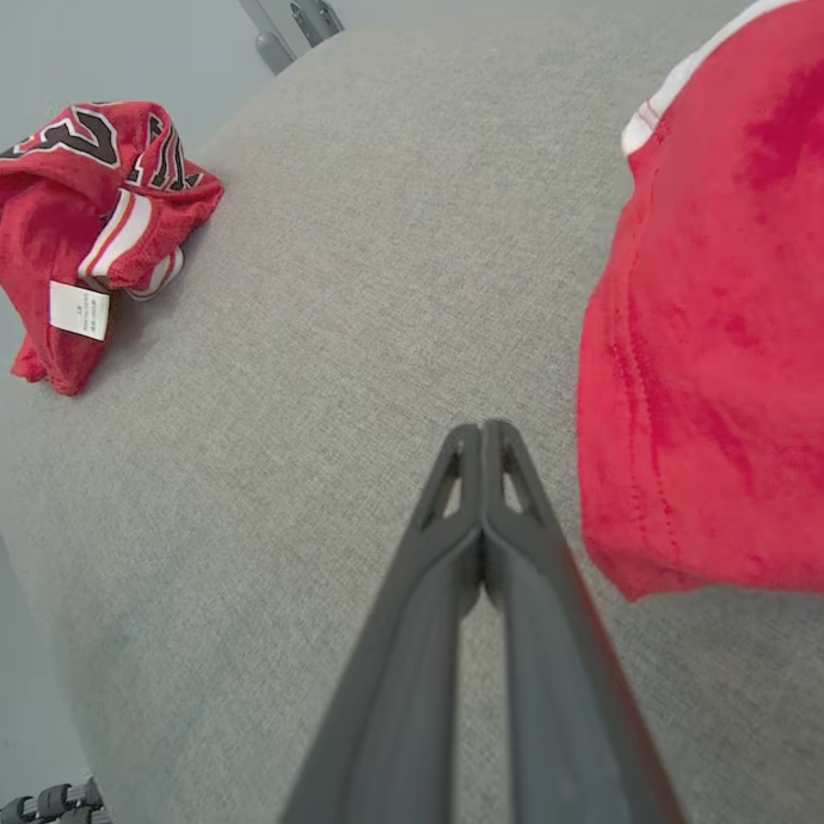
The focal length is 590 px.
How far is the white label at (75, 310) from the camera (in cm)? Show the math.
Real size ≈ 3.3 cm
Edges: (50, 304), (108, 318)
Size in pixels = sqrt((108 - 50)^2 + (318 - 304)^2) = 60 px
Depth = focal length * real size / size in pixels = 590 * 3.3 / 60 = 32.5 cm
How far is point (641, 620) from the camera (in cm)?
15.6
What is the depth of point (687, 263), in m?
0.136
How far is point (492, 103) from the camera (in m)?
0.320
